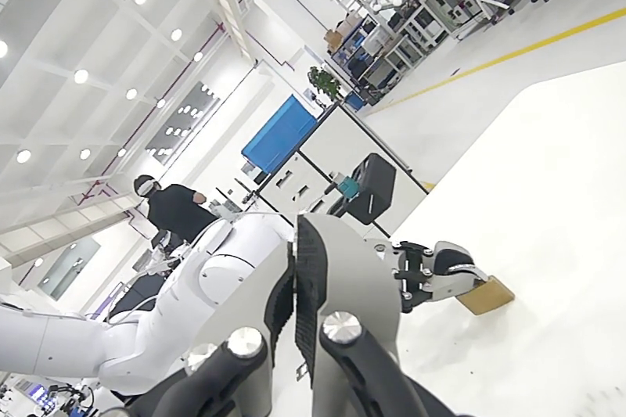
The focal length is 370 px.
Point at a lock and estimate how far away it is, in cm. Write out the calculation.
Pixel: (488, 297)
Edge pixels: (469, 310), (505, 285)
Apparent size = sqrt((505 - 469)^2 + (310 - 285)^2) = 44 px
Real size: about 4.3 cm
Depth = focal length * real size / apparent size = 370 * 4.3 / 44 = 36.2 cm
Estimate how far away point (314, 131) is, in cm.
240.2
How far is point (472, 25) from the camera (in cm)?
481.3
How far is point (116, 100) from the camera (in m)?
5.488
